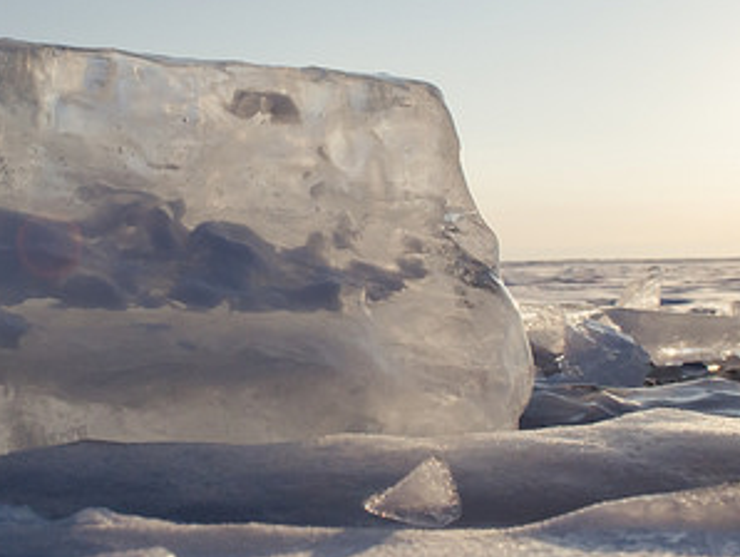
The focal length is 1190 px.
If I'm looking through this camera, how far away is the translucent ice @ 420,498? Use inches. approx. 22.0 in
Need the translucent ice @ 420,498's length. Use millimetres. approx. 44 mm
